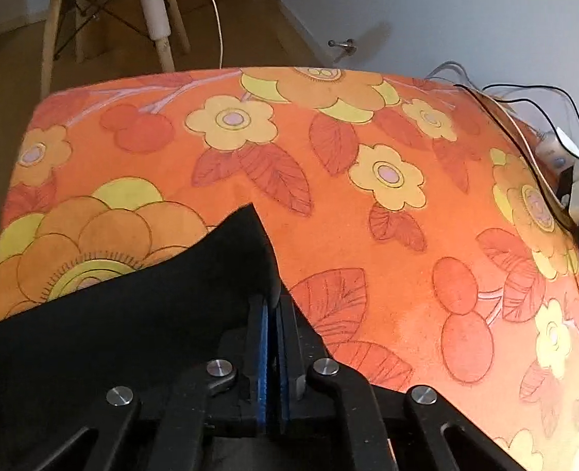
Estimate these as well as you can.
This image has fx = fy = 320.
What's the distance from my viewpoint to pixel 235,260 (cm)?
14.4 cm
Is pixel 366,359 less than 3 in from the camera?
no
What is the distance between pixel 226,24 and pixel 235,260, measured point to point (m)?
1.285 m
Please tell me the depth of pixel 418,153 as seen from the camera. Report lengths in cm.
27.5 cm
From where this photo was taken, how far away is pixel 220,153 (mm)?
221 mm
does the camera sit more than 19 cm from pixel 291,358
no
